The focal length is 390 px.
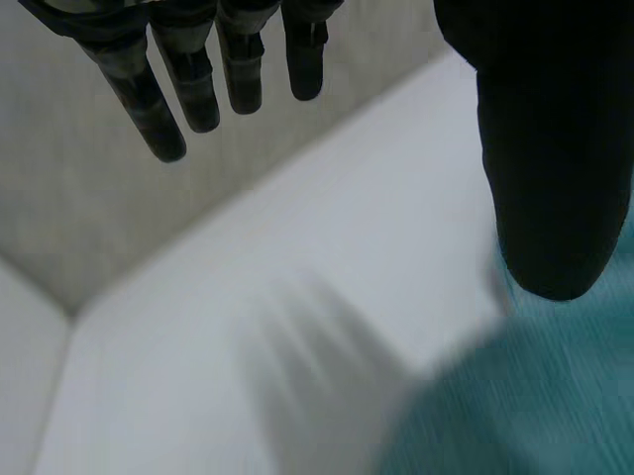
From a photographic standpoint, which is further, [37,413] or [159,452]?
[37,413]

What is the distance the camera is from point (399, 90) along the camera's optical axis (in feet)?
2.262

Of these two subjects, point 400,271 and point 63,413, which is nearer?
point 400,271

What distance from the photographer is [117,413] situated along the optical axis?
0.364 m

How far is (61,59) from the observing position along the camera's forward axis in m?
0.506

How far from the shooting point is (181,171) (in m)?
0.611

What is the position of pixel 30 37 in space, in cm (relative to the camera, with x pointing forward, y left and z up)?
(48.7, 36.3, 25.8)

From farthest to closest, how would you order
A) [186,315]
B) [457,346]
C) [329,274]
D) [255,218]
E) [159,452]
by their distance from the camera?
[255,218]
[186,315]
[329,274]
[159,452]
[457,346]

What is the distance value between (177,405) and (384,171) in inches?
12.87

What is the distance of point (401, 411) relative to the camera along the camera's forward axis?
22.4 centimetres

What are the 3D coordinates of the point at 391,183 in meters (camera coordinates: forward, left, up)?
(0.433, -0.082, 0.064)

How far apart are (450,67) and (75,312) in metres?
0.727

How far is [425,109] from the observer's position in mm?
551

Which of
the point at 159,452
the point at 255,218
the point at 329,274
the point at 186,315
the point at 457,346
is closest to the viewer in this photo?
the point at 457,346

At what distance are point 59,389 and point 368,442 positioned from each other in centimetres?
41.8

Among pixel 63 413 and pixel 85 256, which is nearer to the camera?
pixel 63 413

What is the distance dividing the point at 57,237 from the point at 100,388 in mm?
274

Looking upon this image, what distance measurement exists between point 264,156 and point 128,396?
41.6 cm

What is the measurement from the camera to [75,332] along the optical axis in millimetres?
567

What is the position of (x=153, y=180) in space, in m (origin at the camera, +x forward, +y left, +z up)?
(0.599, 0.255, 0.093)

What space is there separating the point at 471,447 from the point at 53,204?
60.6 cm

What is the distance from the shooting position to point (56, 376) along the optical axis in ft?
1.571

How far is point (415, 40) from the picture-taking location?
2.275 feet
